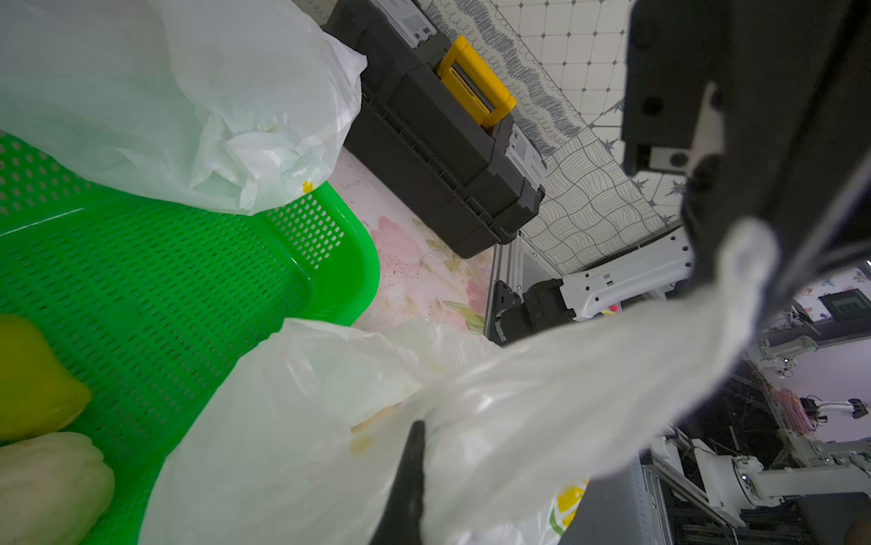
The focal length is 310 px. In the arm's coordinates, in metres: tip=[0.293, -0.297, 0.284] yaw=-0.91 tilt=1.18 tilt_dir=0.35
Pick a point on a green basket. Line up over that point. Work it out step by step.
Green basket: at (152, 288)
Spot straight below the gripper: (254, 474)
Gap right in the picture ≈ -0.125 m
Gap up in the picture ≈ 0.130 m
Picture right, in the arm's axes = (cos(yaw), sin(yaw)) = (cos(-0.91), sin(-0.91)) = (0.614, -0.790)
Picture up, in the arm's axes = (-sin(yaw), cos(yaw)) = (0.790, 0.614)
Move = gap right × picture right + gap up × picture up = -0.125 × (0.614, -0.790) + 0.130 × (0.790, 0.614) = (0.026, 0.179) m
New position = tip + move = (0.293, -0.297) + (0.026, 0.179) = (0.319, -0.118) m
Length of the move = √(0.026² + 0.179²) = 0.181 m
Lined up before the move (within 0.02 m)? 0.181 ≥ 0.02, so no
